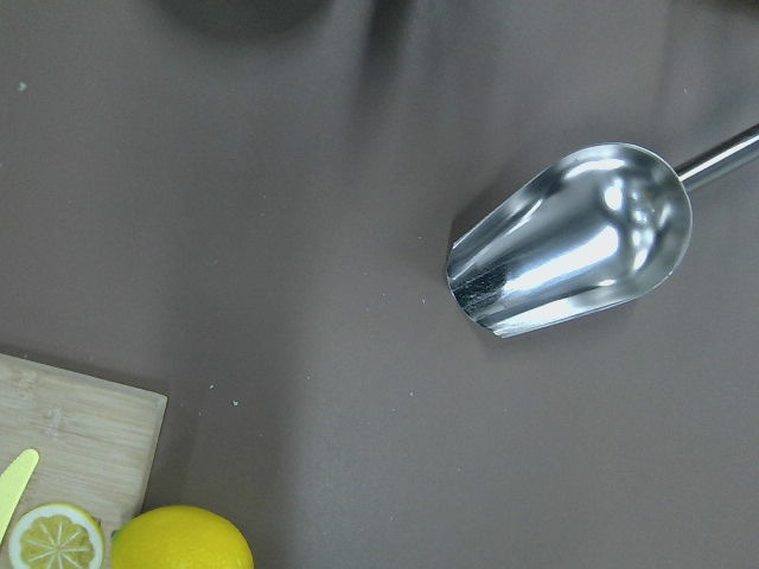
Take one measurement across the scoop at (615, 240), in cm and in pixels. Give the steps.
Actual span ≈ 9.9 cm
Endpoints: (584, 148), (634, 297)
Apparent span = √((634 - 584)² + (297 - 148)²) = 157 px
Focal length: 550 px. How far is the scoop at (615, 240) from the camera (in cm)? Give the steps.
Depth = focal length × actual span / apparent span = 550 × 9.9 / 157 = 34.7 cm
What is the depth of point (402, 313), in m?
0.368
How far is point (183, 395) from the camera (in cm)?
36.7
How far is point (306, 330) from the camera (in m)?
0.367
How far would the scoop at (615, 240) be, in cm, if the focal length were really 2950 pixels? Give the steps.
Depth = focal length × actual span / apparent span = 2950 × 9.9 / 157 = 186.0 cm
